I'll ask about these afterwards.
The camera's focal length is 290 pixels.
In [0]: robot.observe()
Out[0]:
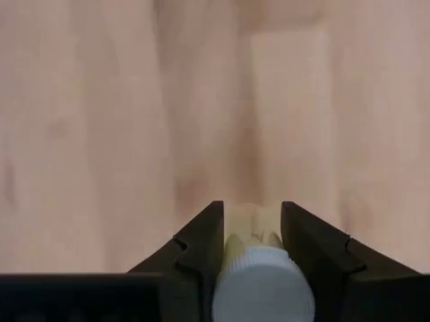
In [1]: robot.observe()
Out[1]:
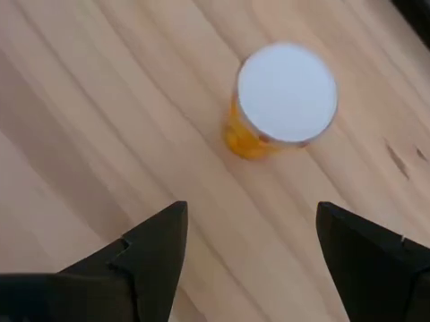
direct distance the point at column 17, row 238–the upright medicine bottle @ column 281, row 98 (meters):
0.160
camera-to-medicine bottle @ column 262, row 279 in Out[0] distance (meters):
0.071
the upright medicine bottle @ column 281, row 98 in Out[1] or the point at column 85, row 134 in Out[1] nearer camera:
upright medicine bottle @ column 281, row 98 in Out[1]
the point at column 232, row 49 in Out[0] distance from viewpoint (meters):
0.160
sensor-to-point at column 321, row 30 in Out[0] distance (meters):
0.157
